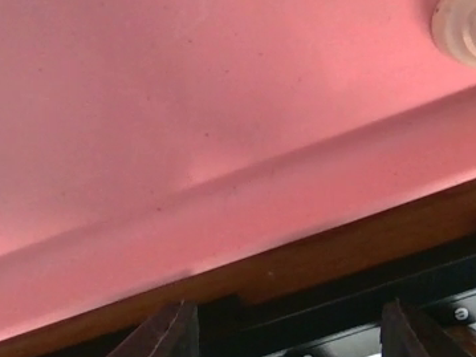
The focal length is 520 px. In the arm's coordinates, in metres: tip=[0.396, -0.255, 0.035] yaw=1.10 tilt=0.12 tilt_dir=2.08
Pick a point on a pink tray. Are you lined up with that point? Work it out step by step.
Pink tray: pixel (135, 86)
Spot straight below the gripper: (289, 312)
Offset right in the image ≈ -0.028 m
Offset up in the image ≈ 0.043 m
Image right, in the arm's axes = (cos(yaw), sin(yaw)) = (cos(1.10), sin(1.10)) = (0.454, 0.891)
Image up, in the arm's axes = (-sin(yaw), cos(yaw)) = (-0.891, 0.454)
Move = offset right × image right + offset up × image up = -0.028 × (0.454, 0.891) + 0.043 × (-0.891, 0.454) = (-0.051, -0.005) m
New position = tip + move = (0.396, -0.255) + (-0.051, -0.005) = (0.345, -0.260) m
Distance to move = √((-0.051)² + (-0.005)²) = 0.051 m
Lined up (within 0.02 m)? 0.051 ≥ 0.02, so no
